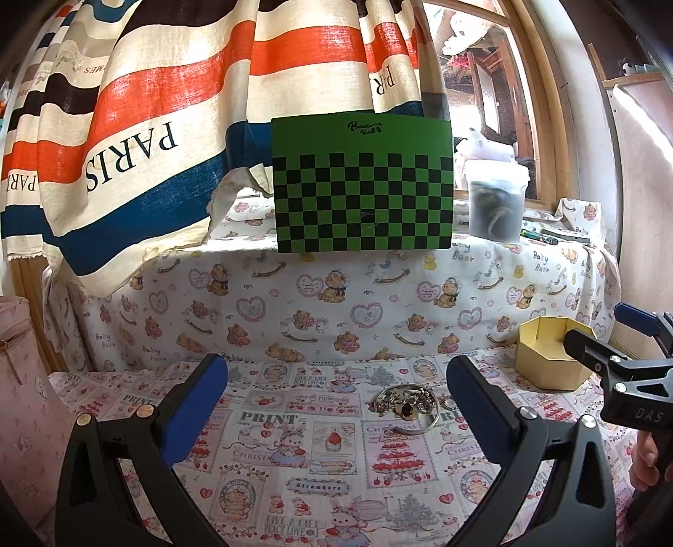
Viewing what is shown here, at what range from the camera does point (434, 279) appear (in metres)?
0.272

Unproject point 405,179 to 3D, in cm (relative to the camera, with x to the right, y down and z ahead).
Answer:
(6.5, -9.3, 21.9)

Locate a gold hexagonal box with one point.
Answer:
(551, 356)

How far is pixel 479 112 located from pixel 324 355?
1.118 m

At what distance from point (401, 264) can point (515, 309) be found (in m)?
0.184

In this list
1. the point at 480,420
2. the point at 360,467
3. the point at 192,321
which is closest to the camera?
the point at 480,420

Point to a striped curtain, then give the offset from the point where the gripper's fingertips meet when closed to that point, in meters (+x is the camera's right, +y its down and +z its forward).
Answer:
[147, 126], offset (-0.211, -0.209, 0.064)

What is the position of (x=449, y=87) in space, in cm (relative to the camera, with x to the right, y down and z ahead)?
(65.9, -111.5, 107.1)

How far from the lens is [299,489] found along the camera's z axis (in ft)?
0.450

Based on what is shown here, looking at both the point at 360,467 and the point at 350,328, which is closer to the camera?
the point at 360,467

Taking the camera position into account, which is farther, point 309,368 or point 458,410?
point 309,368

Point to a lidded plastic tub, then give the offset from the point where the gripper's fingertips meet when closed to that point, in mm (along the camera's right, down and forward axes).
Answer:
(496,198), offset (201, -137, 132)

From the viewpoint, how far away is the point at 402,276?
0.894ft

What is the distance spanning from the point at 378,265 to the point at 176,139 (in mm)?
272

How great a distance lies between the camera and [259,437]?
18.4cm

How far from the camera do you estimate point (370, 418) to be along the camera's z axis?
0.693 feet

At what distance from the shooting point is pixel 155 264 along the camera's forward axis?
26.6 cm

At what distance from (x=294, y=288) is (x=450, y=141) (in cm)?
22.2

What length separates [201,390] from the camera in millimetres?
81

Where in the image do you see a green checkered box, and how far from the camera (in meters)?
[364,185], 0.221 meters

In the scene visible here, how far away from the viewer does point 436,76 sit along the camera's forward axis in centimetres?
22.3
